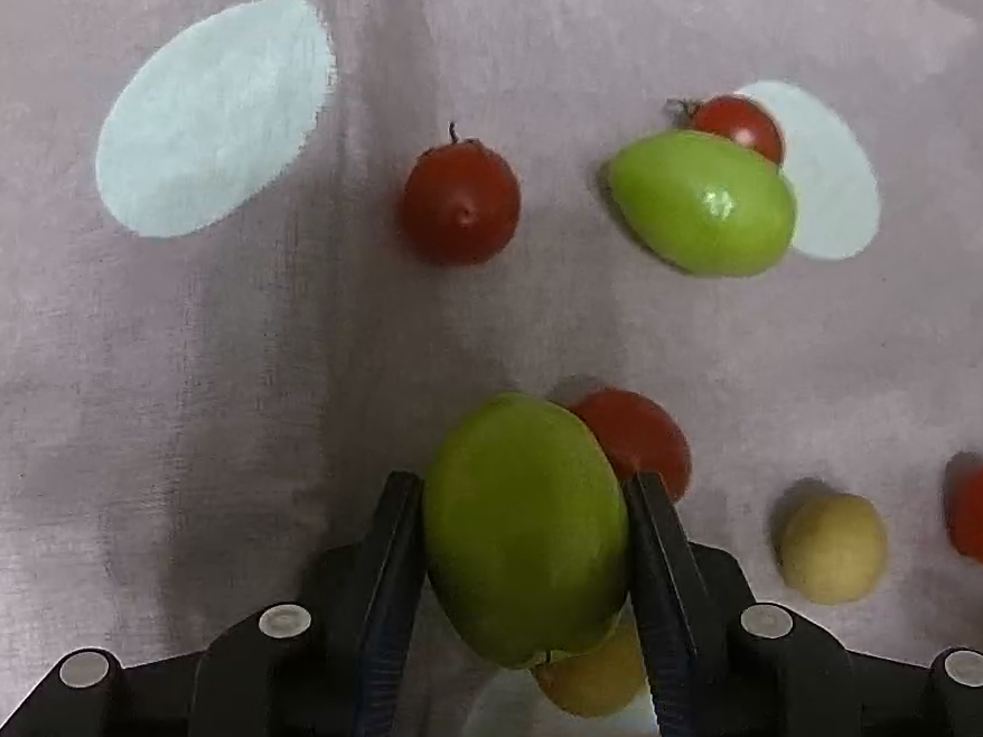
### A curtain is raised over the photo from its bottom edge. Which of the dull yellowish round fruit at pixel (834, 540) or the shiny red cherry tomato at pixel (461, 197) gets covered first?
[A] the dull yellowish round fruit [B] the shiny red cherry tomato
A

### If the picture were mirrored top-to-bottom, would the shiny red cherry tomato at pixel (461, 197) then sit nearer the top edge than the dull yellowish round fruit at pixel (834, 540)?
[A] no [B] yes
A

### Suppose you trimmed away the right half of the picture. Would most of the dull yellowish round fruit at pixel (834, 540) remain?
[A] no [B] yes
A

